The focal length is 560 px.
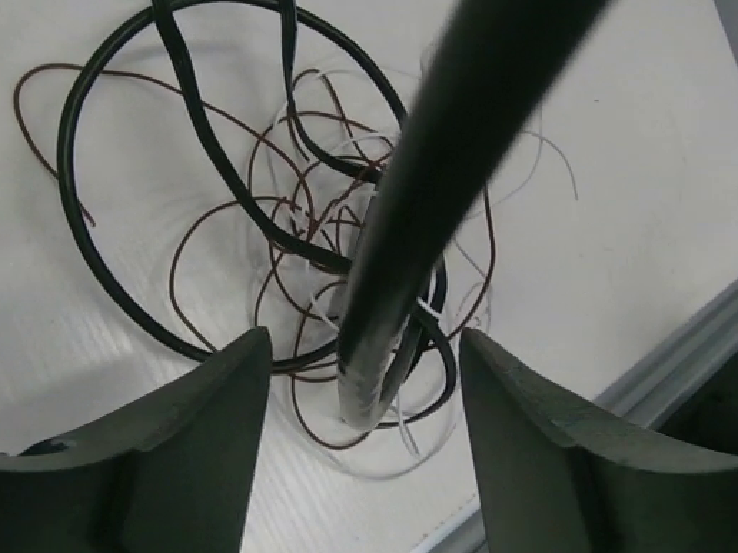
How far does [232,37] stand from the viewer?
27.7 cm

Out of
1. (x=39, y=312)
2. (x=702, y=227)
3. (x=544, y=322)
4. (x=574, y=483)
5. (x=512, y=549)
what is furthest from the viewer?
(x=702, y=227)

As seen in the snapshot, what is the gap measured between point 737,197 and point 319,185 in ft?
1.34

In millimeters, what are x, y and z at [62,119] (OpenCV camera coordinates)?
(-126, -64, 228)

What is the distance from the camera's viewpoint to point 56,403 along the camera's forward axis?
0.711ft

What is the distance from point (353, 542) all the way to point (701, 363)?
0.31 m

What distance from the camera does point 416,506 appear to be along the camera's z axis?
290 millimetres

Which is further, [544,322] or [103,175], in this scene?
[544,322]

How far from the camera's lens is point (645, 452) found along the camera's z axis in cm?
6.9

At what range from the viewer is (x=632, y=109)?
435 millimetres

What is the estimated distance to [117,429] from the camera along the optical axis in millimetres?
82

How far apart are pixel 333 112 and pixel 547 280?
17.2cm

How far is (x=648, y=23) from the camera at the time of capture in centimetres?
46.4

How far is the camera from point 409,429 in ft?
0.96

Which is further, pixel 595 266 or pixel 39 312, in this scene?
pixel 595 266

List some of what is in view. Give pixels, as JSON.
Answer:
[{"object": "thicker black cable", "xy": [102, 275]}, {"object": "lifted black cable", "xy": [479, 110]}]

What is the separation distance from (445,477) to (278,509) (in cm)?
9.5

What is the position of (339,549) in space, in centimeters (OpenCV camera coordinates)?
(-1.4, 13.0, 26.5)
